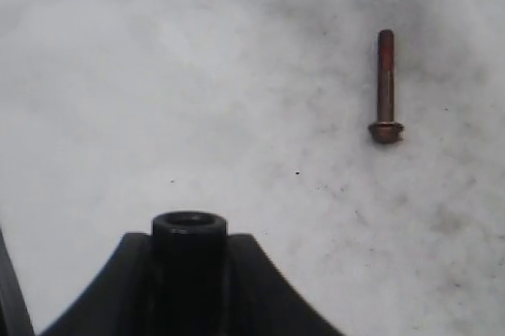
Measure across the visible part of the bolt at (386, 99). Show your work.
Physical span ≈ 7.9 cm
Endpoints: (386, 29), (386, 144)
Span in the image = 144 - 29 = 115 px
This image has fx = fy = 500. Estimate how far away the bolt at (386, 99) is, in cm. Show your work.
Distance = focal length × physical span / span in the image = 500 × 7.9 / 115 = 34.3 cm
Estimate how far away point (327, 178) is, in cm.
31.9
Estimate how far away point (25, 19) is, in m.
0.378
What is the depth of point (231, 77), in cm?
34.6
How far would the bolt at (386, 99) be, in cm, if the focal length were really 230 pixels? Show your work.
Distance = focal length × physical span / span in the image = 230 × 7.9 / 115 = 15.8 cm
